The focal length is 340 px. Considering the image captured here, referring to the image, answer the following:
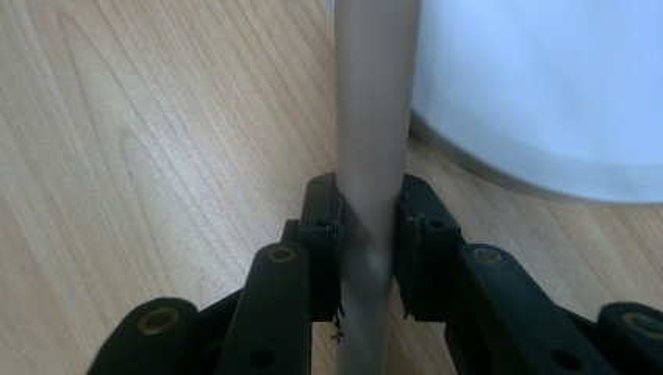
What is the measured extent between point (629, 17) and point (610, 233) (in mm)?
75

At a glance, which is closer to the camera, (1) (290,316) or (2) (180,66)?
(1) (290,316)

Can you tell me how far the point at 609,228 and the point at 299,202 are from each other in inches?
4.35

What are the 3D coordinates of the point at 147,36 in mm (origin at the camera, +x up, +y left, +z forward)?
(55, 67, 123)

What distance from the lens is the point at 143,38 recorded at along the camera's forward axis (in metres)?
0.123

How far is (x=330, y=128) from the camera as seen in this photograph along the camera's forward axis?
12.2 cm

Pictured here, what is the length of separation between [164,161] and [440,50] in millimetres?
103

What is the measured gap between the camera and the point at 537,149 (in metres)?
0.112

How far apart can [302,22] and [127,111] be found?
71 millimetres

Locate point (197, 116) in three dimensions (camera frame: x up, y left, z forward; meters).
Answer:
(0.025, 0.048, 0.121)

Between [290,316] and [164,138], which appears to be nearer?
[290,316]

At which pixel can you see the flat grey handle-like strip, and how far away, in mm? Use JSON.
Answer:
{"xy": [372, 117], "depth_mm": 70}

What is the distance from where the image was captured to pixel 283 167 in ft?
0.394

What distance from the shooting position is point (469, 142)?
4.40 inches

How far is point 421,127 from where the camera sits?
0.116 meters

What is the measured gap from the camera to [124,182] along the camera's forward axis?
0.119 metres

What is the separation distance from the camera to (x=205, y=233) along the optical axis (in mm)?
118
